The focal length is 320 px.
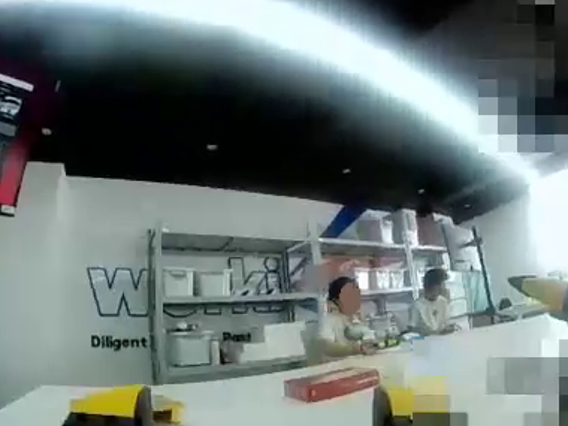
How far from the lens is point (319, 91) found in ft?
9.098

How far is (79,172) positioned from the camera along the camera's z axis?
2.864m

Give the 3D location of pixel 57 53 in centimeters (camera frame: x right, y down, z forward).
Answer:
(-176.1, -133.3, 177.4)

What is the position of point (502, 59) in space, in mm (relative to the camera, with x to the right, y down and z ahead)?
(2164, -1589, 2281)

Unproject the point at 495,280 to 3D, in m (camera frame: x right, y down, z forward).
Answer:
(3.637, 1.051, 4.407)

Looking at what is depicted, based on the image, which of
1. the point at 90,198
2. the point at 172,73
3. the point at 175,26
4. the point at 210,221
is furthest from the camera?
the point at 210,221

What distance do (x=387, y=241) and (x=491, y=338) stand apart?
293.1cm

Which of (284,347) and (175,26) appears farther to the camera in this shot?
(284,347)

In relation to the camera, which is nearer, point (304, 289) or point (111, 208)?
point (111, 208)

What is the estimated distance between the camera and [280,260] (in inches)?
146.14

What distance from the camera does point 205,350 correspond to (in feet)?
7.438

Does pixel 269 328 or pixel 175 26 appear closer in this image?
pixel 175 26

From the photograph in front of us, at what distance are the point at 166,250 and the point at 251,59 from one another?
6.530 ft

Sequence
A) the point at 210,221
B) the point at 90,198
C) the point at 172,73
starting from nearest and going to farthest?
the point at 172,73 < the point at 90,198 < the point at 210,221

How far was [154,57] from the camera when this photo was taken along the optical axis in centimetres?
214.6

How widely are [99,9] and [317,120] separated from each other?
2.282 metres

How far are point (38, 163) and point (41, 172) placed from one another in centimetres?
12.4

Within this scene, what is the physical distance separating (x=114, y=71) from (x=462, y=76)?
317.5cm

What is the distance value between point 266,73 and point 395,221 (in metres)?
2.897

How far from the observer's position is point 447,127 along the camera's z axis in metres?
3.391

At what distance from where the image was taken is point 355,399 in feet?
2.215

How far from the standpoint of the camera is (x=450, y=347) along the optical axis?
3.912 ft

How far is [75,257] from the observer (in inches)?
99.28
